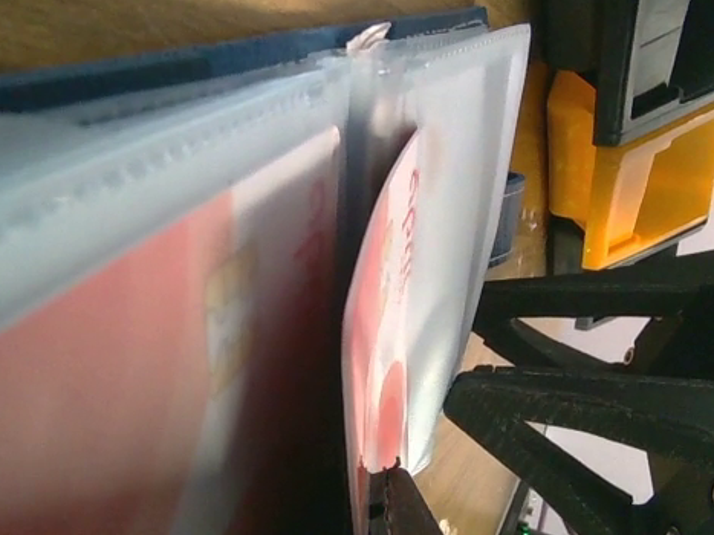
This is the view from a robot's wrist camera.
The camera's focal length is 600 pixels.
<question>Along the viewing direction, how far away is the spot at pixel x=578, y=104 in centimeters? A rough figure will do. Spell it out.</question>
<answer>Twenty-three centimetres.</answer>
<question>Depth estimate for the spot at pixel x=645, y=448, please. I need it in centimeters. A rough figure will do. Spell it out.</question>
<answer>Thirteen centimetres.</answer>
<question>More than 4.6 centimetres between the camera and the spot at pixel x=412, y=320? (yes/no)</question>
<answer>Yes.</answer>
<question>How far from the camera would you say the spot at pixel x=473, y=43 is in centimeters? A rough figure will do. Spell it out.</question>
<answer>Ten centimetres.</answer>
